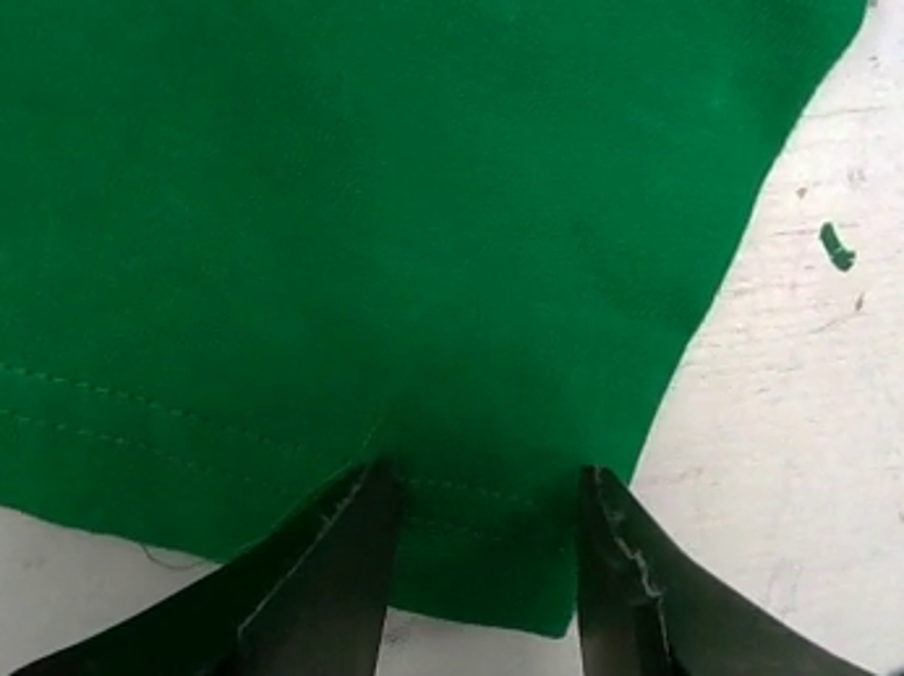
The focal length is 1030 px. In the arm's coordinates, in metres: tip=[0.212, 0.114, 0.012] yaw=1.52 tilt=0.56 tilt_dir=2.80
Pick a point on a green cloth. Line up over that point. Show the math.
Green cloth: pixel (205, 123)
Where the gripper would land: (474, 475)
Error right in the picture ≈ -0.035 m
Error up in the picture ≈ 0.052 m
Picture right, in the arm's axes = (cos(yaw), sin(yaw)) = (cos(1.52), sin(1.52)) = (0.051, 0.999)
Picture up, in the arm's axes = (-sin(yaw), cos(yaw)) = (-0.999, 0.051)
Move = error right × picture right + error up × picture up = -0.035 × (0.051, 0.999) + 0.052 × (-0.999, 0.051) = (-0.054, -0.032) m
Target = tip + move = (0.212, 0.114) + (-0.054, -0.032) = (0.158, 0.082) m
Length of the move = √((-0.054)² + (-0.032)²) = 0.063 m
Lined up already (within 0.02 m)? 0.063 ≥ 0.02, so no
